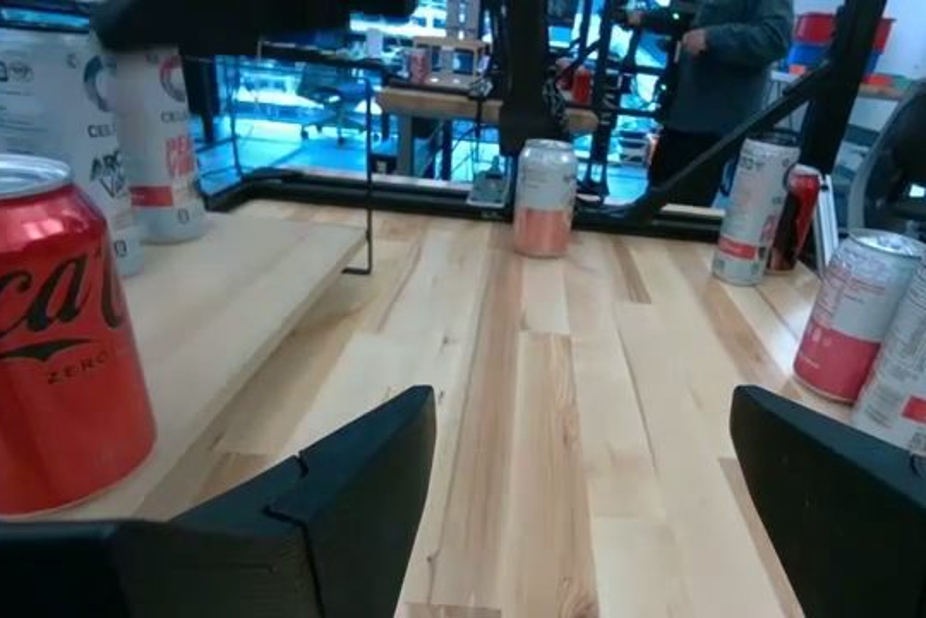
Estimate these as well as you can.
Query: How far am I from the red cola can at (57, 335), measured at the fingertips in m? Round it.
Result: The fingertips are 0.20 metres from the red cola can at (57, 335).
